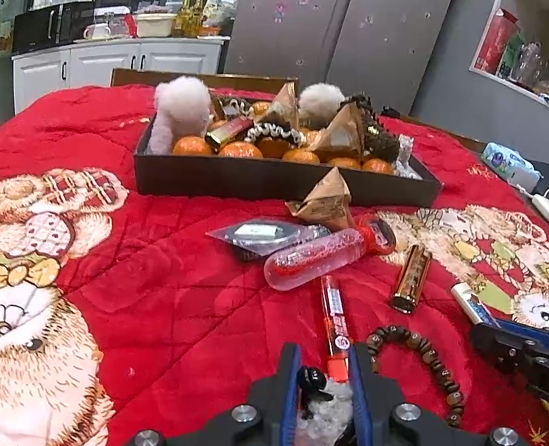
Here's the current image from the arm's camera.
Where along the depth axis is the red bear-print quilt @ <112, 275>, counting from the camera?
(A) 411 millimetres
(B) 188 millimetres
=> B
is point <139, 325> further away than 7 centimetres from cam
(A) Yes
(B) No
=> A
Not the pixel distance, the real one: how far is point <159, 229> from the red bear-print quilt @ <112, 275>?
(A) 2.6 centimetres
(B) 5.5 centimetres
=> B
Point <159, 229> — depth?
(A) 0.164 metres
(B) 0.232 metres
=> B
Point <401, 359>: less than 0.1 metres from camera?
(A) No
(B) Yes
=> A
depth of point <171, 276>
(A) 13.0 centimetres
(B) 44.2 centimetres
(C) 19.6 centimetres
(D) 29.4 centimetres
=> C
